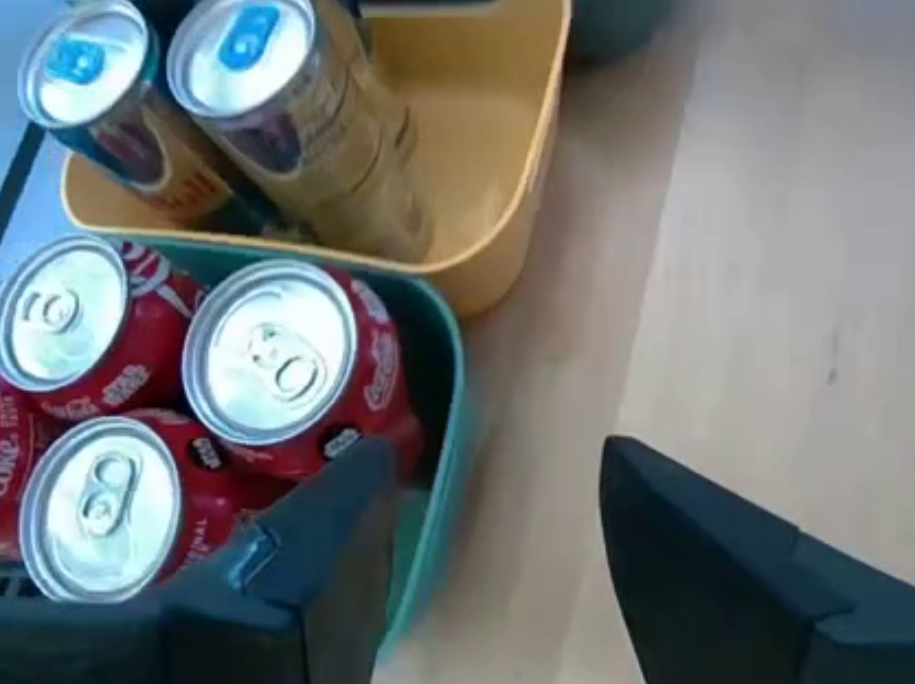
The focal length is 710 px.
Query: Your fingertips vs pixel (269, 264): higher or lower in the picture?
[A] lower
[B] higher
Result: A
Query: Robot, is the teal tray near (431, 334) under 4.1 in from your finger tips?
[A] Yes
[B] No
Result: B
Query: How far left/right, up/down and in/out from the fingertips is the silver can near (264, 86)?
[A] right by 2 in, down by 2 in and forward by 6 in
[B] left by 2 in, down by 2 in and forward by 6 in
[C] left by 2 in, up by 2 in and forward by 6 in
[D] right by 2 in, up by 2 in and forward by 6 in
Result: C
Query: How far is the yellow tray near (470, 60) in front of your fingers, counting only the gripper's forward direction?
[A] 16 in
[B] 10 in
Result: B
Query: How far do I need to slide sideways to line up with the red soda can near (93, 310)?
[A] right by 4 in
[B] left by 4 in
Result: B
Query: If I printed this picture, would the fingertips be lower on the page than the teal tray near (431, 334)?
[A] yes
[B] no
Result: A
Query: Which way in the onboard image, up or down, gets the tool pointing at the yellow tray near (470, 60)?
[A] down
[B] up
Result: B
